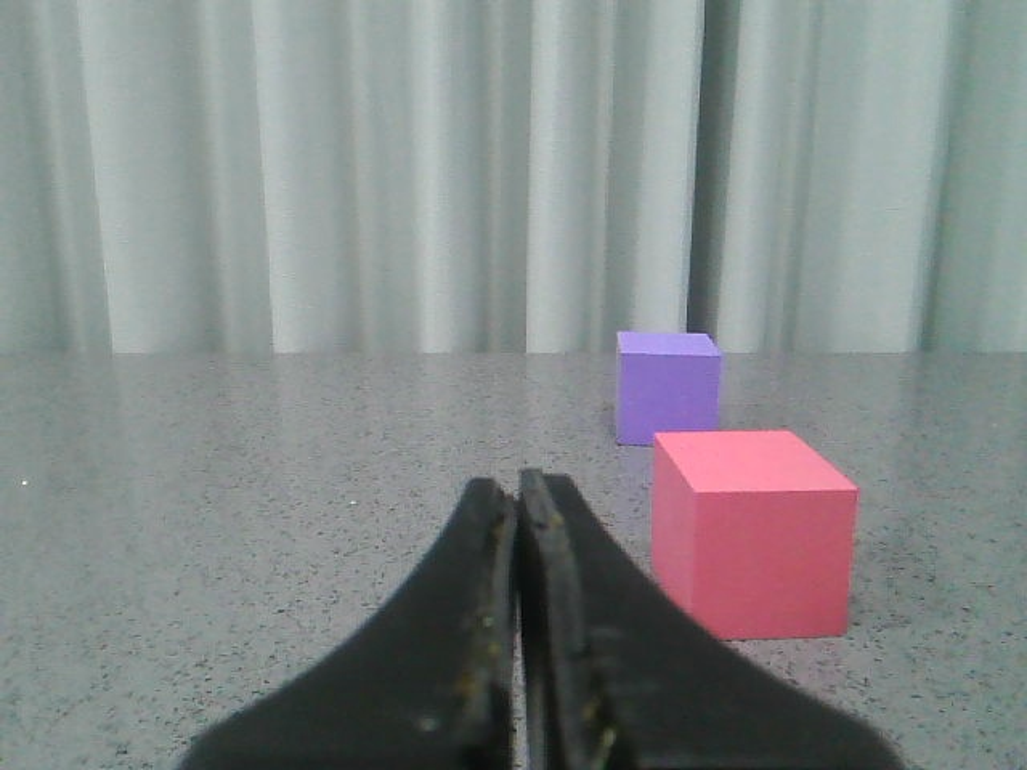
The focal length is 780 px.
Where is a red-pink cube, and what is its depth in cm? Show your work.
Pixel: (755, 514)
Opposite edges: (755, 432), (755, 637)
Size in the image = 637 - 432 = 205 px
Actual size: about 8.1 cm
Distance from the camera = focal length * actual size / size in the image = 780 * 8.1 / 205 = 30.8 cm
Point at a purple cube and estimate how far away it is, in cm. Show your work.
Pixel: (668, 372)
Opposite edges: (618, 387), (718, 390)
Size in the image = sqrt((718 - 618)^2 + (390 - 387)^2) = 100 px
Actual size: about 6.0 cm
Distance from the camera = focal length * actual size / size in the image = 780 * 6.0 / 100 = 46.8 cm
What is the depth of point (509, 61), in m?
0.69
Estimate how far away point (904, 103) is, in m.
0.67
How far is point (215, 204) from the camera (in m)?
0.72
